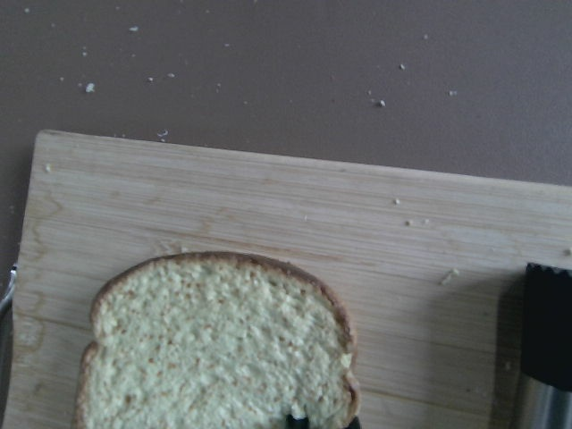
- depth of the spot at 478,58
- 177 millimetres.
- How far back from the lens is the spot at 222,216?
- 175 millimetres.
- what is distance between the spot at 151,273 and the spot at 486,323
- 130 millimetres.
